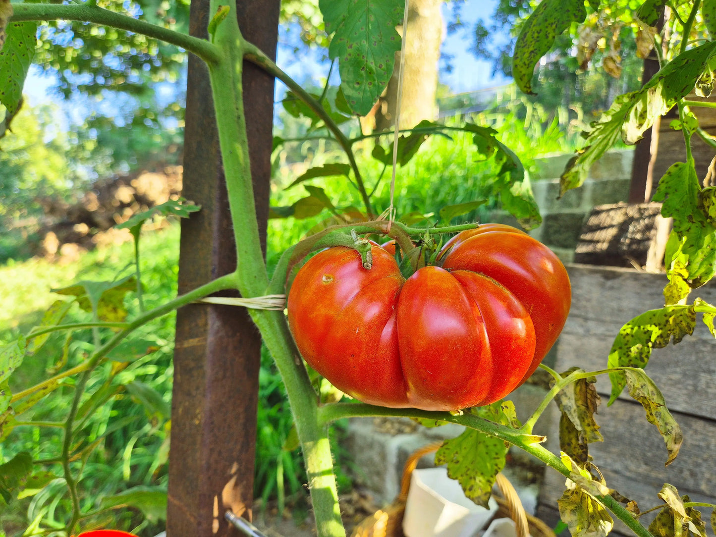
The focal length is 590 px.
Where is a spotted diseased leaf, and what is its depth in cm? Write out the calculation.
Pixel: (477, 454)
Edge pixels: (465, 493), (500, 402)
Apparent span = √((500 − 465)² + (493 − 402)²) = 97 px
True span ≈ 5.7 cm
Depth = focal length × true span ÷ apparent span = 590 × 5.7 ÷ 97 = 34.7 cm
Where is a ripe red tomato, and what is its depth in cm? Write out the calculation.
Pixel: (427, 322)
Edge pixels: (292, 331), (567, 309)
Apparent span = √((567 − 292)² + (331 − 309)²) = 276 px
True span ≈ 11.5 cm
Depth = focal length × true span ÷ apparent span = 590 × 11.5 ÷ 276 = 24.6 cm
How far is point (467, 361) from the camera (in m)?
0.234
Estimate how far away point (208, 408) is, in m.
0.365
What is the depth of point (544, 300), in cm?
25.5
